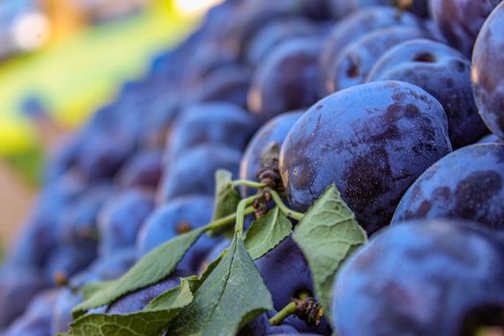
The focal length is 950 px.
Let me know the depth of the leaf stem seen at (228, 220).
about 10.4 inches
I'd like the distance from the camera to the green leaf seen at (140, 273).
about 10.2 inches
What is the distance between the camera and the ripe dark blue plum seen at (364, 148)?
about 9.0 inches
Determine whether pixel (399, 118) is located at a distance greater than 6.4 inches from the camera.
yes
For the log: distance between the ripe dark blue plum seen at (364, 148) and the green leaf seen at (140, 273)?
about 2.9 inches
